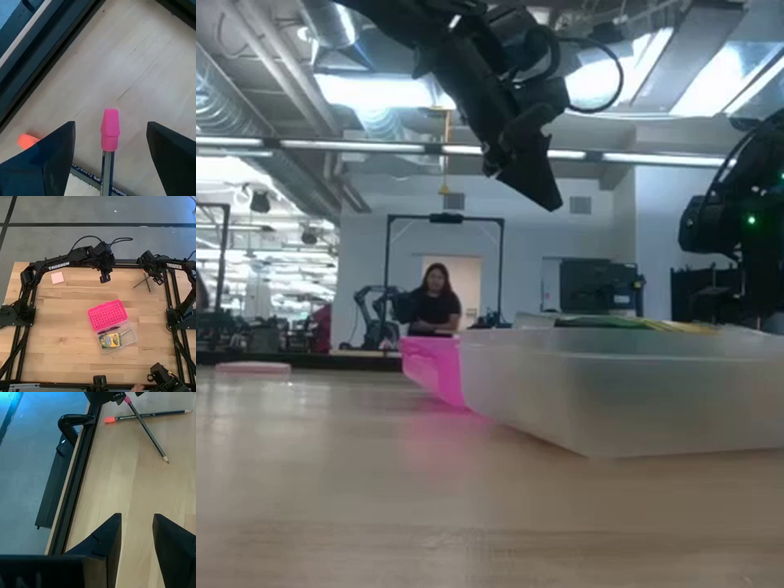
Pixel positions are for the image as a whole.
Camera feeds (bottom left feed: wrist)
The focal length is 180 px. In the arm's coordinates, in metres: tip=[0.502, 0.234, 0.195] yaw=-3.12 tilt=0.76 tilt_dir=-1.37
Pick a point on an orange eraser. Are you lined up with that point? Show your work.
Orange eraser: pixel (109, 420)
Going straight down, the gripper lands at: (148, 548)
Offset right in the image ≈ -0.067 m
Offset up in the image ≈ 0.262 m
Image right, in the arm's axes = (cos(yaw), sin(yaw)) = (cos(-3.12), sin(-3.12)) = (-1.000, -0.022)
Image up, in the arm's axes = (-sin(yaw), cos(yaw)) = (0.022, -1.000)
Move = offset right × image right + offset up × image up = -0.067 × (-1.000, -0.022) + 0.262 × (0.022, -1.000) = (0.073, -0.261) m
Target = tip + move = (0.502, 0.234) + (0.073, -0.261) = (0.575, -0.027) m
Distance to move = √(0.073² + (-0.261)²) = 0.271 m
Lined up (within 0.02 m)? 0.271 ≥ 0.02, so no
